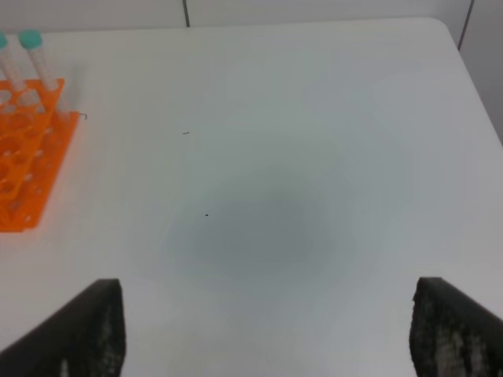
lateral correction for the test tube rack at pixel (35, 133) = left
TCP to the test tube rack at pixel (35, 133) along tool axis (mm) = 370
